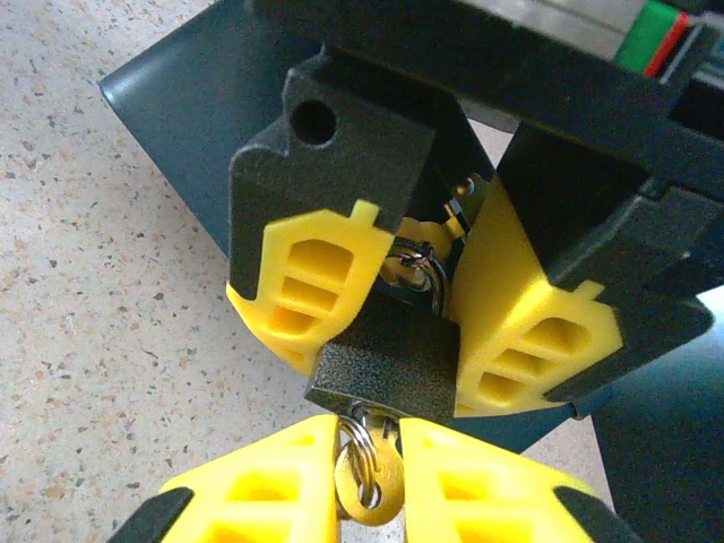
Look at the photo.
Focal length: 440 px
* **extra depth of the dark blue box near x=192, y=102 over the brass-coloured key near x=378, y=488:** 2.9 centimeters
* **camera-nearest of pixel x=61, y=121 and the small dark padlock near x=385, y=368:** The small dark padlock near x=385, y=368
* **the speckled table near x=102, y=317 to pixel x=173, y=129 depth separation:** 5.6 centimeters
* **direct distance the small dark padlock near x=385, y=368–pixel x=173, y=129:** 8.2 centimeters
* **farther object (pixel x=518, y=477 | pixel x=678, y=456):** Pixel x=678, y=456
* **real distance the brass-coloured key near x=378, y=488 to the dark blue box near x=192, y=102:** 10.2 centimeters
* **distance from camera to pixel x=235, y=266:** 7.8 centimeters
